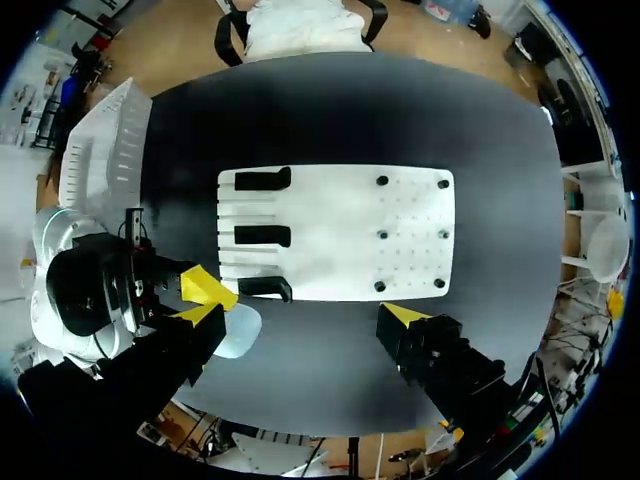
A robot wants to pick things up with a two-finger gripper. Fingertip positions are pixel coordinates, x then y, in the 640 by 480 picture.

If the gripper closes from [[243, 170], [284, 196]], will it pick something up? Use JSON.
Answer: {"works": false, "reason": "finger_hits_object"}

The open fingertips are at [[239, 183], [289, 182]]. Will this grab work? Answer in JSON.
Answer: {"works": false, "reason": "finger_hits_object"}

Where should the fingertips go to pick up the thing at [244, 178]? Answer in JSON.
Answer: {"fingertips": [[266, 201], [267, 164]]}

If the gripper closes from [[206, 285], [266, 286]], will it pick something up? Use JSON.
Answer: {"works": false, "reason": "finger_hits_object"}

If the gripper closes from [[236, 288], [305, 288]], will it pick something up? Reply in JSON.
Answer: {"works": true}

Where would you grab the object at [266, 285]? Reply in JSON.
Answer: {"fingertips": [[267, 267], [269, 298]]}

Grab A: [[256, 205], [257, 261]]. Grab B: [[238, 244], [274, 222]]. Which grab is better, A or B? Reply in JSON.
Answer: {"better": "A", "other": "finger_hits_object"}

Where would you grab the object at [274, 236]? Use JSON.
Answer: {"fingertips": [[266, 215], [267, 251]]}

